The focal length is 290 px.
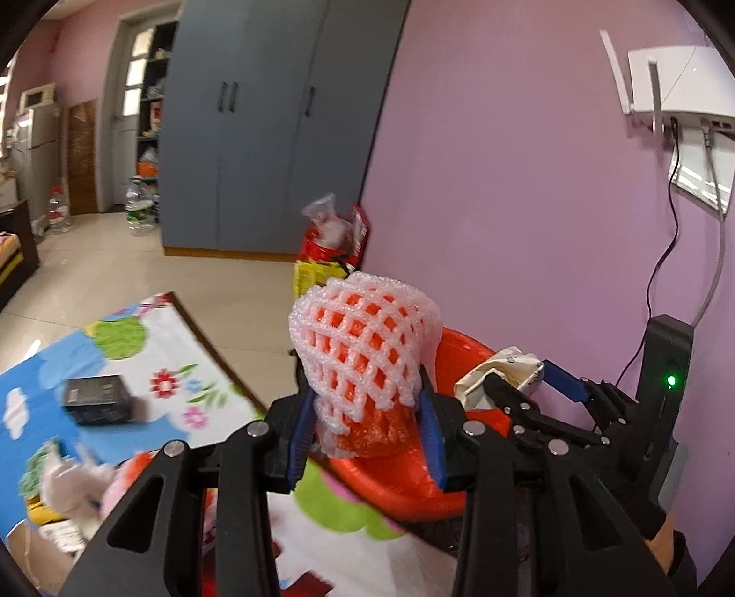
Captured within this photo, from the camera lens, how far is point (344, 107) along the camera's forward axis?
48.68 inches

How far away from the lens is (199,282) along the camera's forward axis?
1.368m

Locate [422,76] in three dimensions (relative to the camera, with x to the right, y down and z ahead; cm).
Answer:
(20.0, -80.3, 79.6)

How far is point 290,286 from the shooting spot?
4.958ft

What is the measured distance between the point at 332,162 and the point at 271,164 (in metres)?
0.321

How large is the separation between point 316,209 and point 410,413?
1.415m

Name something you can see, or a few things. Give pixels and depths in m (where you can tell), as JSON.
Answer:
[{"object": "pink-and-orange foam fruit net", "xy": [363, 342]}, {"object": "red bin", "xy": [405, 483], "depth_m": 0.248}, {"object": "black box", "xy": [99, 405]}, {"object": "cartoon-print table cover", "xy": [148, 370], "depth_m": 0.258}, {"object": "wrapper", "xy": [504, 370], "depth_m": 0.183}]

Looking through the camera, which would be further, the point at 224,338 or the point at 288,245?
the point at 288,245

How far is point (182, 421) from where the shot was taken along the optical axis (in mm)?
227

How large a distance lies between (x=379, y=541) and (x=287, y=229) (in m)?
1.595

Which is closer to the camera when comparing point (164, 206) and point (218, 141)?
point (218, 141)

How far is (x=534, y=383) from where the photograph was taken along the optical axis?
174 mm

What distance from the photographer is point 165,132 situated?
1.062 m

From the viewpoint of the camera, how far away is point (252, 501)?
47mm

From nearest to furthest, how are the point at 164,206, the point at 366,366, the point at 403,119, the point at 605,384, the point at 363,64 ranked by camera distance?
the point at 366,366, the point at 605,384, the point at 403,119, the point at 363,64, the point at 164,206

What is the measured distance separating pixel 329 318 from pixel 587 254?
0.345 meters

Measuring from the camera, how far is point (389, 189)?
1108mm

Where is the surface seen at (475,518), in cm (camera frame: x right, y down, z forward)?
(2.2, 4.5, 4.3)
